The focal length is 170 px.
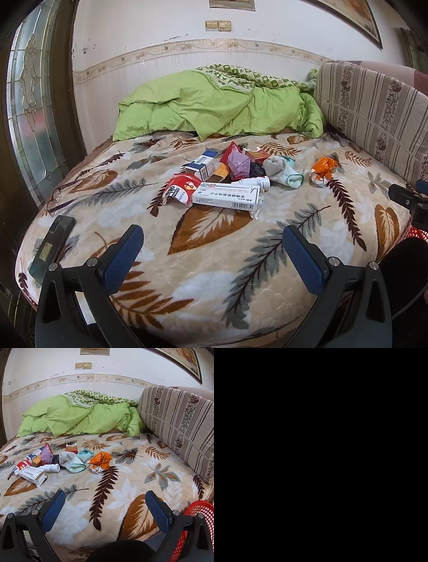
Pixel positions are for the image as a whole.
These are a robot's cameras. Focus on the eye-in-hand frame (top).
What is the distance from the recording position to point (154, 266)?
18.5cm

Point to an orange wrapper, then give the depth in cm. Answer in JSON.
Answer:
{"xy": [322, 169], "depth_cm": 31.0}

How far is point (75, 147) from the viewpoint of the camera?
795 millimetres

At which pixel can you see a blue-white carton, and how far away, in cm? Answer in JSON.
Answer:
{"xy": [201, 164], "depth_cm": 37.8}

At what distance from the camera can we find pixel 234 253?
0.660 ft

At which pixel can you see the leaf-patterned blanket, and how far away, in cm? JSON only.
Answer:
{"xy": [214, 268], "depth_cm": 18.5}

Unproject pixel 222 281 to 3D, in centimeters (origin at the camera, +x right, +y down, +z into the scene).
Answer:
(1.1, 12.4, 16.9)

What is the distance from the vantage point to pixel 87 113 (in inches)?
34.09

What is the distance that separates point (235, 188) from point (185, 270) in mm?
161

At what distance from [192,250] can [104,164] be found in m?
0.51

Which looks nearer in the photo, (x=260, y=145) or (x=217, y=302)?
(x=217, y=302)

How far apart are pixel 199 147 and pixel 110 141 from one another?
50.2cm

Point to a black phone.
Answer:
[52,248]

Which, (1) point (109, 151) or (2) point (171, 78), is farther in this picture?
(2) point (171, 78)

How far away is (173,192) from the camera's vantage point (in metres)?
0.29

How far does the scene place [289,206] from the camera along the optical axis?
276mm

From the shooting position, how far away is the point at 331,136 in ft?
2.18

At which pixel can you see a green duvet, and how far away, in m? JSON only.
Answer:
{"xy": [214, 107], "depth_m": 0.659}

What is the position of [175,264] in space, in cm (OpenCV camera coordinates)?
(-4.9, 11.2, 18.9)

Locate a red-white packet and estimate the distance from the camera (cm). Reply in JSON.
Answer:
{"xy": [180, 190], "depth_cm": 29.9}

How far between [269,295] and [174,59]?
1.16 m

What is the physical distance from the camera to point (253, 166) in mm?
360

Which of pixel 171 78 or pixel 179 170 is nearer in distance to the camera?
pixel 179 170
